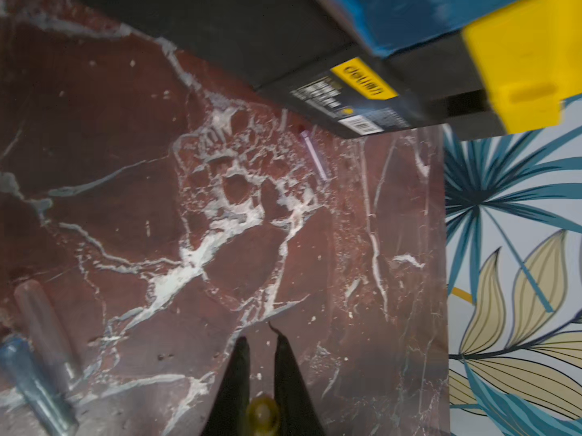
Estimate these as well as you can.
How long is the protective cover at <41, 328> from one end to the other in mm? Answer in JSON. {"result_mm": 49}
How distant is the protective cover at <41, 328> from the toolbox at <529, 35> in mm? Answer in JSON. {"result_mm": 223}
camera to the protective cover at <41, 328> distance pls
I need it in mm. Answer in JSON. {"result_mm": 118}
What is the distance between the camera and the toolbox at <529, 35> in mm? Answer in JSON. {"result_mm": 99}
